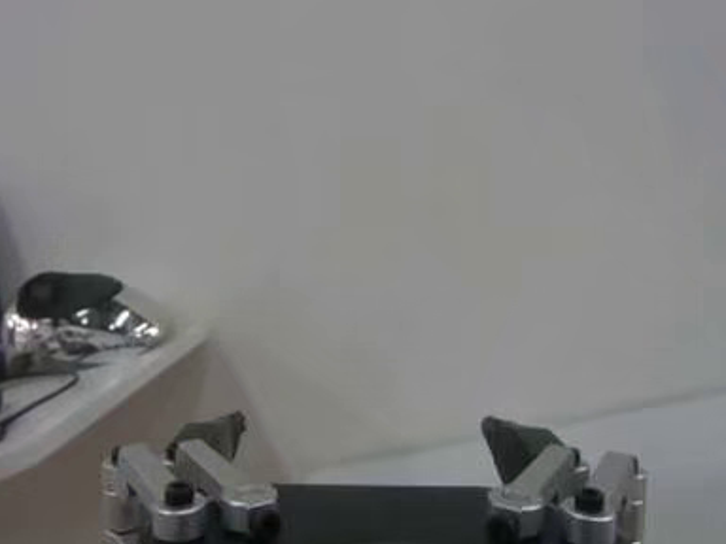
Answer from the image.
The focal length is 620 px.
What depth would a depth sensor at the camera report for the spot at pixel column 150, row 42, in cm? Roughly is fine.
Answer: 71
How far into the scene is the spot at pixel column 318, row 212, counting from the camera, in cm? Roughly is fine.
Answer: 71
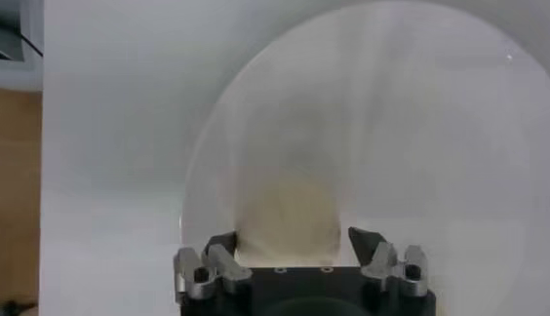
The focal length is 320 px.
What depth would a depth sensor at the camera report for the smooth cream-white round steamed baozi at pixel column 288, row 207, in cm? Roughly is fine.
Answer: 23
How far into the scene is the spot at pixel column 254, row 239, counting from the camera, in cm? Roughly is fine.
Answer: 23
